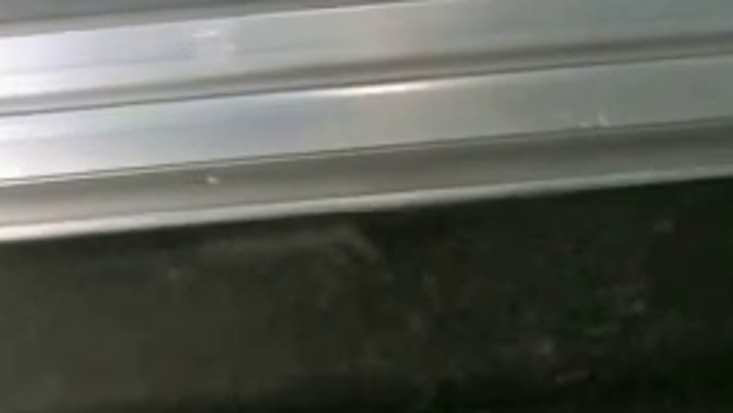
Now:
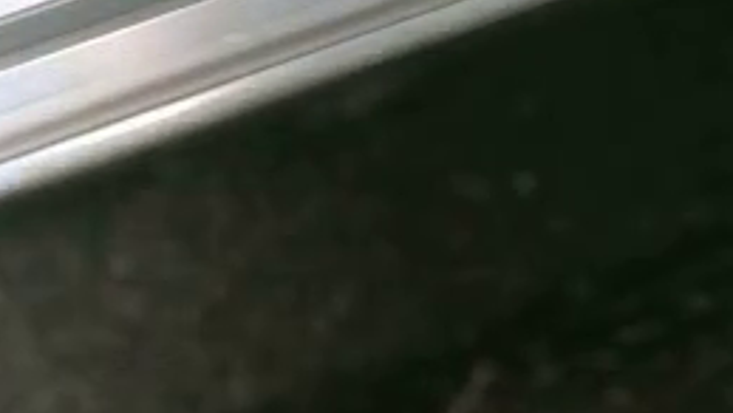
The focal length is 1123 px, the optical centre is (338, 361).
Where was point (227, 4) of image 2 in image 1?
[527, 1]
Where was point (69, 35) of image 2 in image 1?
out of view
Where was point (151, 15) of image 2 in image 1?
out of view
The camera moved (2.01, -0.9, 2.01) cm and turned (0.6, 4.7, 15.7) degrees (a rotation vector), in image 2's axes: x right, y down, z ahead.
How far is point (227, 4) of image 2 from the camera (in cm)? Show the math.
In image 1: (527, 1)
Lens distortion: small
Without the rotation = (527, 1) rotated by (-0.6, -4.7, -15.7) degrees = (333, -9)
Disparity in x = 333 − 227 = 106 px
Pixels from centre = 333 − 338 = -5 px
Depth = (focal length × move right − pixels from centre × move ahead) ÷ disparity = (1123 × 2.01 − (-5) × 2.01) ÷ 106 = (2257.23 − (-10.05)) ÷ 106 = 2267.28 ÷ 106 = 21.4 cm
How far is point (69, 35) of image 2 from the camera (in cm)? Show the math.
In image 1: out of view, so can't triangulate
Depth ≈ 21.4 cm
